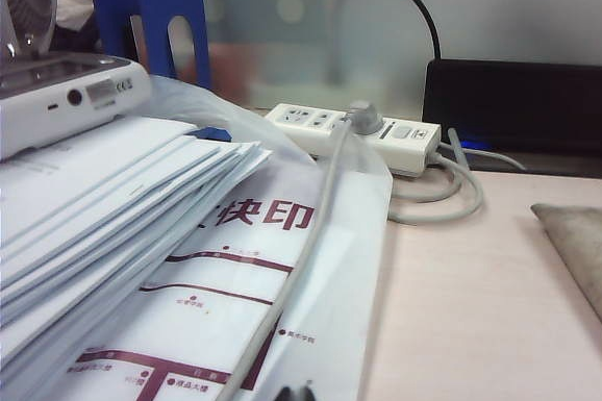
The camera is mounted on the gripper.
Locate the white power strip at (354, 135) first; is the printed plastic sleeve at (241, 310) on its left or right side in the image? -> Left
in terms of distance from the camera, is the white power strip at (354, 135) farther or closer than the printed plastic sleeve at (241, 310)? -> Farther
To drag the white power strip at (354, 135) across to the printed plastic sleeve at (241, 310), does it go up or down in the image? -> Down
